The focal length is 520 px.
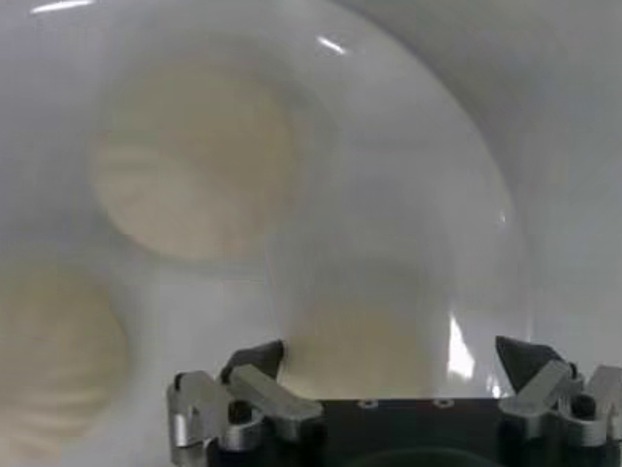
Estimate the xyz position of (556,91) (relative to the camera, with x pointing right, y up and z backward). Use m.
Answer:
(0.133, 0.077, -0.268)

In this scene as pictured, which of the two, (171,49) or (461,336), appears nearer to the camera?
(171,49)

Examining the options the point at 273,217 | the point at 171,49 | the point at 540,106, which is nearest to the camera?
the point at 171,49

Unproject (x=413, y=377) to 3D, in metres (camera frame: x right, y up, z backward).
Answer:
(0.051, -0.071, -0.254)

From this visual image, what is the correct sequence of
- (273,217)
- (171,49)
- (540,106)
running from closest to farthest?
1. (171,49)
2. (273,217)
3. (540,106)

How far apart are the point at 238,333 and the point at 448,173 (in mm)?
122

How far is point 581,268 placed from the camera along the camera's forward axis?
0.280 m

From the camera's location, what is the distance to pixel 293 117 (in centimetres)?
23.5

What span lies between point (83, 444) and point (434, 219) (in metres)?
0.187

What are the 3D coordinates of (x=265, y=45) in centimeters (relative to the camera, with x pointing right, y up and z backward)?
(-1.9, 7.9, -22.2)

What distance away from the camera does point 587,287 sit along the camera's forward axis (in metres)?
0.282

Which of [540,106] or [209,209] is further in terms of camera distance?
[540,106]

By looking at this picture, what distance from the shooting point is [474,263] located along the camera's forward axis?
24.6 cm

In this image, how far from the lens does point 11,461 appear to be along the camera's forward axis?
9.16 inches

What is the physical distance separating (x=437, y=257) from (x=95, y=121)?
0.162 meters

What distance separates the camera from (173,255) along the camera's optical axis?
0.235 meters

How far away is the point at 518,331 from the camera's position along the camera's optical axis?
0.246 metres

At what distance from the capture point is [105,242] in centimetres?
23.0

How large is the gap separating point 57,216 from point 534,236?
0.230 meters

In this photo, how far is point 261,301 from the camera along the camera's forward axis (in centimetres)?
24.5

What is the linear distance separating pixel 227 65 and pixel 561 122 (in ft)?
0.582

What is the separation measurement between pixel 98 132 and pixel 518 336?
0.690 feet

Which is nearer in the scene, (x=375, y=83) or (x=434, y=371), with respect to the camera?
(x=375, y=83)
